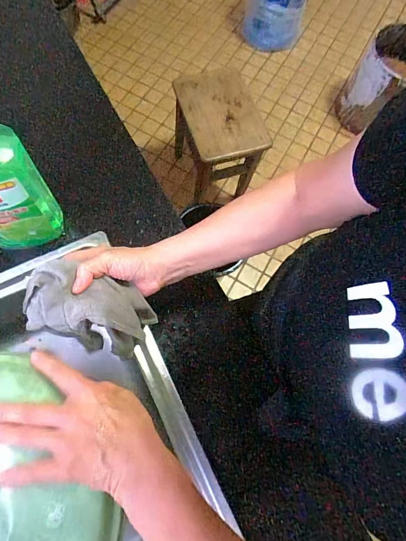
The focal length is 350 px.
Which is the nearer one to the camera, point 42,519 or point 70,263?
point 42,519

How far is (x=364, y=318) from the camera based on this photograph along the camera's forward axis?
381mm

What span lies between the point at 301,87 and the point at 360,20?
0.45 m

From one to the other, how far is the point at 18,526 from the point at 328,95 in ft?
5.55

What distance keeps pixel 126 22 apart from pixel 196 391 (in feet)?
5.87

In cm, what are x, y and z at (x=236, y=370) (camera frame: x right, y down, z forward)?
(4.3, 13.4, 50.0)

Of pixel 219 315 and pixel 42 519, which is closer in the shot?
pixel 42 519

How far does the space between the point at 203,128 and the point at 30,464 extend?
914 millimetres

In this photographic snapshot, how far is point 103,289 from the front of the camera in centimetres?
38.0

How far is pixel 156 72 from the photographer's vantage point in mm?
1522

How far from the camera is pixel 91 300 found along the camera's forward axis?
36.4 cm

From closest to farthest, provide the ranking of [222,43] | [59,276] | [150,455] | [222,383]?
1. [150,455]
2. [59,276]
3. [222,383]
4. [222,43]

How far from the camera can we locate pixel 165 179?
1.41 metres

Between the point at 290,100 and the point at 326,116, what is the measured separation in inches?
6.56

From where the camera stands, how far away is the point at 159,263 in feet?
1.27

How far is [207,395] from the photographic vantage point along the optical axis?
1.601 feet

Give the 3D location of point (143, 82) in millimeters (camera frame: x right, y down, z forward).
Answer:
(-273, -861, 1500)

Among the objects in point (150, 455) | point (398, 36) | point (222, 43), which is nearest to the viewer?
point (150, 455)

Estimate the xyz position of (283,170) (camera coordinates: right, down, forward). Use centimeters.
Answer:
(32.1, -41.4, 142.3)

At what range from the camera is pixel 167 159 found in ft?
4.67

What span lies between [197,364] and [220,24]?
1.70 meters

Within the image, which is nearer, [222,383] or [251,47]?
[222,383]

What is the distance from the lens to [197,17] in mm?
1572
